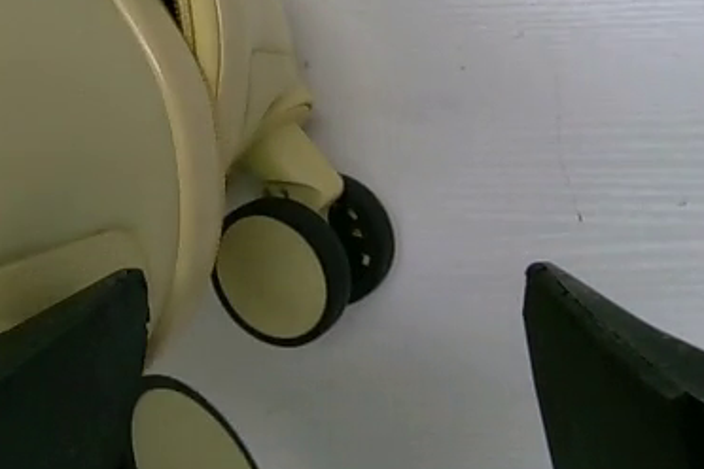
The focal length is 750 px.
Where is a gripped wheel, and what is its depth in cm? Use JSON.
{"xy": [360, 218], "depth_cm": 28.8}
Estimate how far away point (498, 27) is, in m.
0.282
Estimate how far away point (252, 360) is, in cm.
32.3
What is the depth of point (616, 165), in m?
0.275
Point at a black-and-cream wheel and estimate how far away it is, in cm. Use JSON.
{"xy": [284, 282], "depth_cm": 25.8}
